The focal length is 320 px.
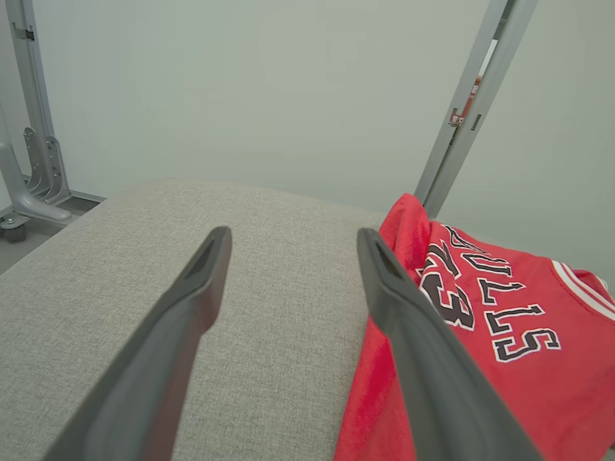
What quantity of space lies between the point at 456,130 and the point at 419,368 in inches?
29.25

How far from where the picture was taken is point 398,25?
1.962ft

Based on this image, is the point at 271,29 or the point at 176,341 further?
the point at 271,29

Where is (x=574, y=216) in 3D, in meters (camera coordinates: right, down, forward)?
(0.624, -0.032, 0.759)

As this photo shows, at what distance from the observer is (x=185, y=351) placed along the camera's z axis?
0.224 feet

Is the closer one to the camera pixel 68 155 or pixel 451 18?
pixel 451 18

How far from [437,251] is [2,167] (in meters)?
0.949

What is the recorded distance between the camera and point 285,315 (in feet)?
0.893

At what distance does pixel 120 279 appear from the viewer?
27.4cm

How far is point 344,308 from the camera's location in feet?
0.954

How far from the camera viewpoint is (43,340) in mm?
215

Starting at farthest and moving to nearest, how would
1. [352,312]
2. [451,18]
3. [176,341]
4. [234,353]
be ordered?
[451,18], [352,312], [234,353], [176,341]

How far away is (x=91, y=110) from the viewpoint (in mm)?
733

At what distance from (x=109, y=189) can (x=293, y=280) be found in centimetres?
78.3

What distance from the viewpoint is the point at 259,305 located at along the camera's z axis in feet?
0.907

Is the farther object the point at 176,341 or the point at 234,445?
the point at 234,445

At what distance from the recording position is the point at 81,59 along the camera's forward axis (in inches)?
26.42

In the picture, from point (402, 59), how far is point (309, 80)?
7.52 inches

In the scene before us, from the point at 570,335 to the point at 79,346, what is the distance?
413 mm

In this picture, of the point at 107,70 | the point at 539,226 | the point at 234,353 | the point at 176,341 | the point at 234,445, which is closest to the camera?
the point at 176,341

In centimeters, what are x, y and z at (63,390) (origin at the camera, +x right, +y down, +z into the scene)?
(-15.9, 10.6, 19.1)

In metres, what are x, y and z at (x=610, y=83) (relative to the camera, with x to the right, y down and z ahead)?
(0.590, -0.286, 0.612)

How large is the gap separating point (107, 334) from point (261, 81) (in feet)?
1.973
